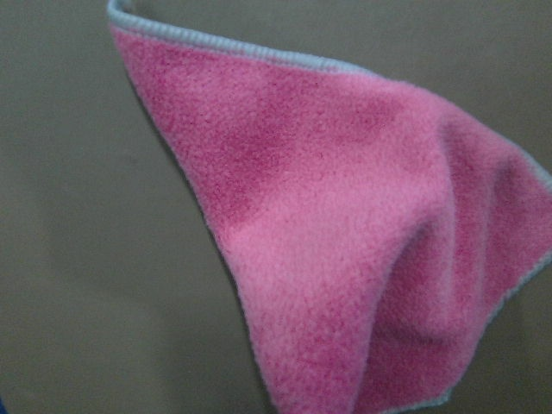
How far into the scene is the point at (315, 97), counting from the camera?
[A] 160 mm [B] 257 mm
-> [A]
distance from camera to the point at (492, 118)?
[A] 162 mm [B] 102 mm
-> [A]
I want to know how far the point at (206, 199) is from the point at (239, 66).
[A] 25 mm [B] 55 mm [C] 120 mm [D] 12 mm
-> [B]
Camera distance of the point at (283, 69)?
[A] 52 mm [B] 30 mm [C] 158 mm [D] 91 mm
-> [C]
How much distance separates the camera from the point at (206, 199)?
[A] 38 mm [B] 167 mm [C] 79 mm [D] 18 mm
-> [B]
